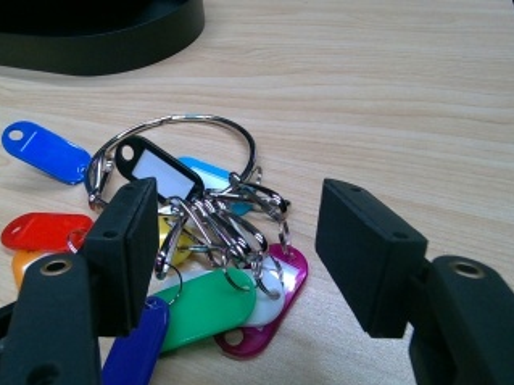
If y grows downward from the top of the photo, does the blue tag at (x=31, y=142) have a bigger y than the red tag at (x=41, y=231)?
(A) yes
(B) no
B
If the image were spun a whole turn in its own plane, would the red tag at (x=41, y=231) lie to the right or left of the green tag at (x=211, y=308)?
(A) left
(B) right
A
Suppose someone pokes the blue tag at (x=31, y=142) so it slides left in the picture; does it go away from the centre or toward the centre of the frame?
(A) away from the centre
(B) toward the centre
A
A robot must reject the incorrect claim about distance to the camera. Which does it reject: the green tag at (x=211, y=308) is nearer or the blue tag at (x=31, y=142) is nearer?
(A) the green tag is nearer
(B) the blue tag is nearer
B
